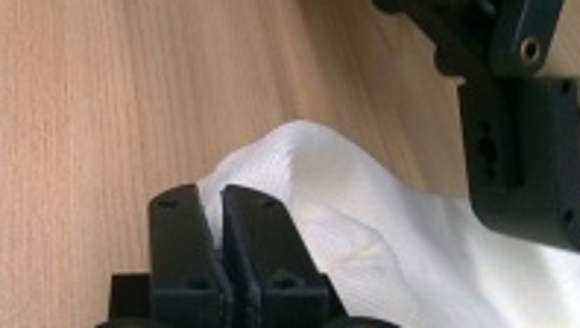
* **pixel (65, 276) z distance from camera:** 14.1 cm.
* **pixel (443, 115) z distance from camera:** 20.3 cm.
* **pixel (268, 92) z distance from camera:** 18.9 cm.
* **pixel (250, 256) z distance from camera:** 8.3 cm.
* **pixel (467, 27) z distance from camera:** 13.9 cm.
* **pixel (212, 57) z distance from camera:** 19.0 cm.
